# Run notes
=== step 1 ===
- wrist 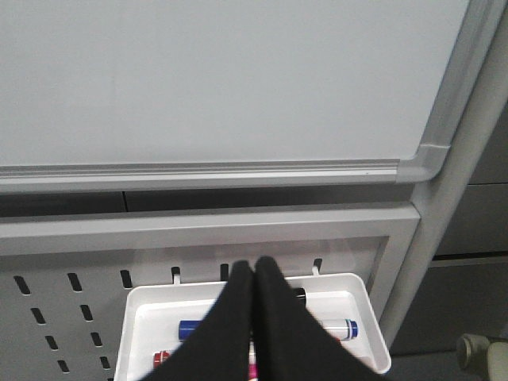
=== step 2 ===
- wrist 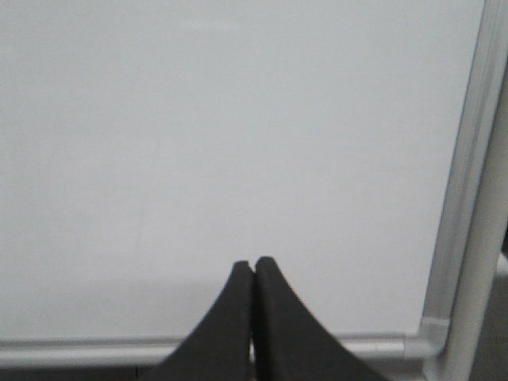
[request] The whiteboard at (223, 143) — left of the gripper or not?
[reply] yep
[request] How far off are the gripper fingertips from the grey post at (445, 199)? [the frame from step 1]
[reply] 248 mm from the fingertips.
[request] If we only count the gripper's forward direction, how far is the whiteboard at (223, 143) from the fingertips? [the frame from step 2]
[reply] 191 mm more.
